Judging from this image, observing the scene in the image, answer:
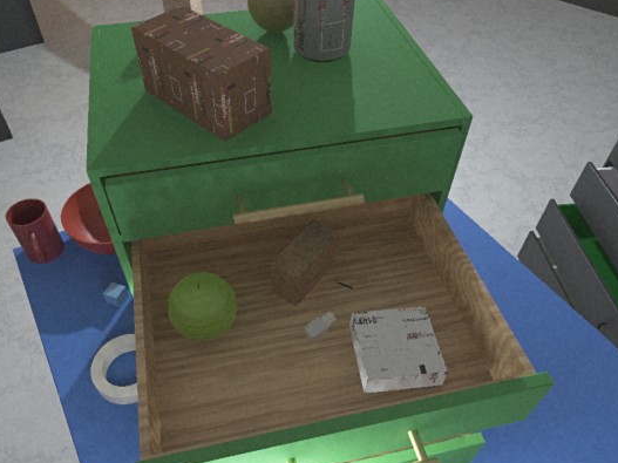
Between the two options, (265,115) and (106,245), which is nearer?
(265,115)

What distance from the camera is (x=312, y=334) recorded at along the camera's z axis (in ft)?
1.815

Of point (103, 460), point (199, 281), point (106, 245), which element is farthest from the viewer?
point (106, 245)

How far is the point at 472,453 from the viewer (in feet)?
2.028

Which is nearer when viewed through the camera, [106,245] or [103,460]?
[103,460]

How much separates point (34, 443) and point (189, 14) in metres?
1.477

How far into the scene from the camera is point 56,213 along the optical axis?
2.156 metres

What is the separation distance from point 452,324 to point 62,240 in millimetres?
757

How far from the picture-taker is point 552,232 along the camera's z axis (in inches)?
65.76

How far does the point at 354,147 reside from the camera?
1.715ft

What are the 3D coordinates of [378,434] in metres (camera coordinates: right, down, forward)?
(0.058, 0.171, 0.445)

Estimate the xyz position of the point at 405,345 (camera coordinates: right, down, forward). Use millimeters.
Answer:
(96, 114, 530)

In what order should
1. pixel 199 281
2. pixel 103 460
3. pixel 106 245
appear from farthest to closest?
pixel 106 245 → pixel 103 460 → pixel 199 281

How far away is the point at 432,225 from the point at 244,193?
231mm

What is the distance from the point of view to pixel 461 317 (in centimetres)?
58.6

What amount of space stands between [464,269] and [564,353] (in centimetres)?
44.0

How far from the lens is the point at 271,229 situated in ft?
2.115

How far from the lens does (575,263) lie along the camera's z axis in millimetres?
1564

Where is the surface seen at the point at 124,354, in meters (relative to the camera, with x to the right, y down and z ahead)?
(-0.301, 0.202, 0.848)

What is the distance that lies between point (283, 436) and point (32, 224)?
2.271 feet

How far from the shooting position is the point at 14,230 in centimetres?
90.6

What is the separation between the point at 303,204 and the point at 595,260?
147.5 centimetres
